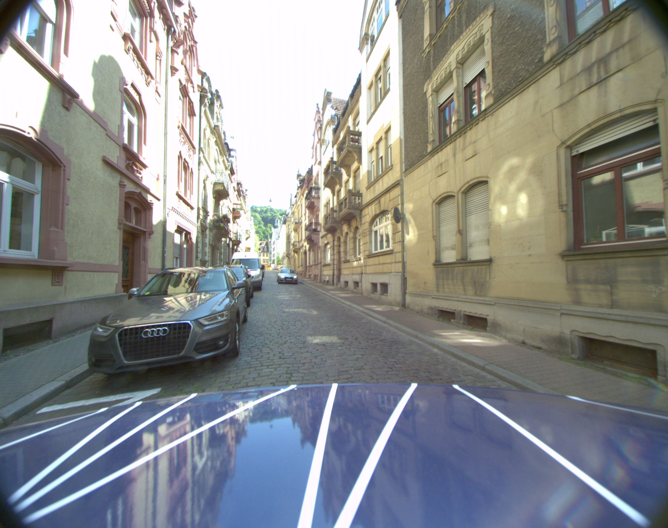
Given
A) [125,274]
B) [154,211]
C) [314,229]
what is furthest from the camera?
[314,229]

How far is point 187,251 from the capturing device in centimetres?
1325

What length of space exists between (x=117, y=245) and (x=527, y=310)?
1028 centimetres

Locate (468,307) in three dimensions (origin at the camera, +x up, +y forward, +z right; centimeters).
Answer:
(-101, 577, 329)

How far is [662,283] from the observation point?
2.96 meters

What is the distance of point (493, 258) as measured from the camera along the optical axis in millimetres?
5192

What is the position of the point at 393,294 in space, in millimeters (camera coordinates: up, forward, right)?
(-1104, 9206, 2279)

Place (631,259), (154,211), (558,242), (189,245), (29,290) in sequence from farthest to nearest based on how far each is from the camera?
(189,245) → (154,211) → (29,290) → (558,242) → (631,259)

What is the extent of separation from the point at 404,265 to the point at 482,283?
344 cm

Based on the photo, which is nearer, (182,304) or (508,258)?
(182,304)

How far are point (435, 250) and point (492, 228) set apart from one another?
6.31 feet

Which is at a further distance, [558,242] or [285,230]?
[285,230]

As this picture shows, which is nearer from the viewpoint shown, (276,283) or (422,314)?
(422,314)

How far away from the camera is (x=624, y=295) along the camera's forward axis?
10.7 feet

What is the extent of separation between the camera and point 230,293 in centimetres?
498

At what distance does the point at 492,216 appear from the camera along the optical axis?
530 cm

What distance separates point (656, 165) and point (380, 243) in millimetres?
9133

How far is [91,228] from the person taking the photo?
577 cm

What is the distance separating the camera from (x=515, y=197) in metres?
4.71

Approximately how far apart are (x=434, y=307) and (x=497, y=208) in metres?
3.15

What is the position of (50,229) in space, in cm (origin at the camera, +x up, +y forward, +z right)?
(74, 476, -577)

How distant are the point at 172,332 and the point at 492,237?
20.2 ft

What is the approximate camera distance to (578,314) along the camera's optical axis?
3758mm
